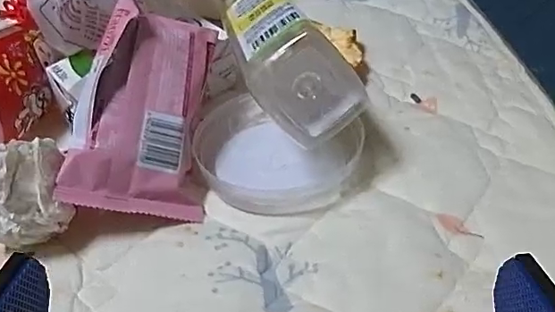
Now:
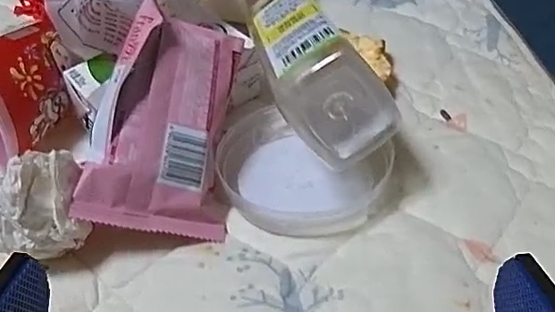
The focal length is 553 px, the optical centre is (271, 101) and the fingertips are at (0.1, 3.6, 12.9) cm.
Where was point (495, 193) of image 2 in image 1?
[467, 173]
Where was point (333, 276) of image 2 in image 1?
[309, 251]
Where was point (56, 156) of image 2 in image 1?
[40, 144]
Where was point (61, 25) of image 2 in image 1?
[43, 22]
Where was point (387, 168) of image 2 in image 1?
[358, 147]
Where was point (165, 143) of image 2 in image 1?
[144, 128]
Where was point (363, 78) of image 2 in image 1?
[330, 61]
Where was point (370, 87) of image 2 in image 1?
[338, 70]
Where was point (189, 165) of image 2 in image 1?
[167, 149]
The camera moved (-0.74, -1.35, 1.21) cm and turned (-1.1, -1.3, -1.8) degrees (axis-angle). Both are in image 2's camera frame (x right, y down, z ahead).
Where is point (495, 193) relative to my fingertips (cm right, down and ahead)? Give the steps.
Match in image 1: (467, 173)
Lens distortion: too large to triangulate
Estimated depth ≈ 27.9 cm
Right of the camera ≈ 12.1 cm
Down from the camera ≈ 5.0 cm
From the fingertips = (right, down, depth) − fingertips = (12.1, 5.0, 27.9) − (0.1, 3.6, 12.9) = (12.0, 1.4, 15.0) cm
Between the fingers? no
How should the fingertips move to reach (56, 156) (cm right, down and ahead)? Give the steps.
Match in image 1: (40, 144)
Lens distortion: noticeable, but triangulation still works here
With the camera's turn undone = (40, 144) rotated by (1.1, 1.3, 1.8) degrees = (54, 126)
Parallax in y = 126 − 156 = -30 px
Pixels from centre = 126 − 101 = 25 px
Depth = (focal length × move down − pixels from centre × move ahead) ÷ parallax = (553 × (-1.35) − 25 × 1.21) ÷ (-30) = (-746.55 − 30.25) ÷ (-30) = -776.8 ÷ (-30) = 25.9 cm
Right of the camera ≈ -10.7 cm
Down from the camera ≈ 2.7 cm
From the fingertips = (right, down, depth) − fingertips = (-10.7, 2.7, 25.9) − (0.1, 3.6, 12.9) = (-10.8, -0.9, 13.0) cm
Between the fingers? no
